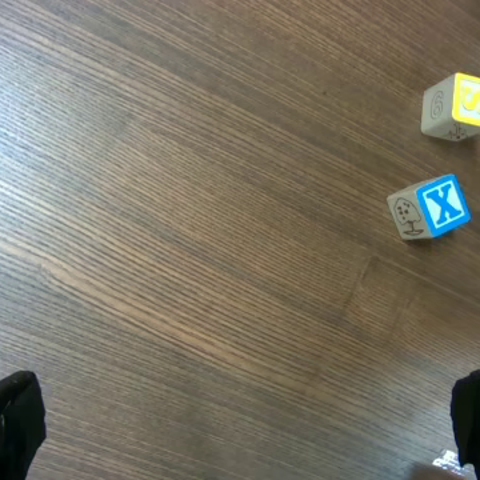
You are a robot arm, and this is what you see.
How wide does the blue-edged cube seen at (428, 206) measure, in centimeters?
The blue-edged cube seen at (428, 206): about 4.2 centimeters.
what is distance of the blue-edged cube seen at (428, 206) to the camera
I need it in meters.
About 0.246 meters.
